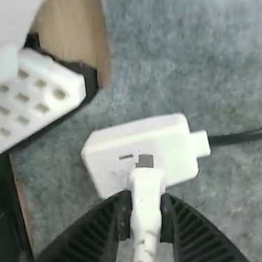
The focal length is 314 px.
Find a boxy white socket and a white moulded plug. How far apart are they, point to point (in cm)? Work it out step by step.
Boxy white socket: pixel (149, 152), depth ≈ 13.7 cm
White moulded plug: pixel (146, 183), depth ≈ 12.6 cm
Offset across the image ≈ 1.2 cm
Depth offset = 13.7 - 12.6 = 1.1 cm
Distance = sqrt(offset across the image^2 + depth offset^2) = sqrt(1.2^2 + 1.1^2) = 1.6 cm
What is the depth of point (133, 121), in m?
0.152
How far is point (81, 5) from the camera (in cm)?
13.5
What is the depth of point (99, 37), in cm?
14.0
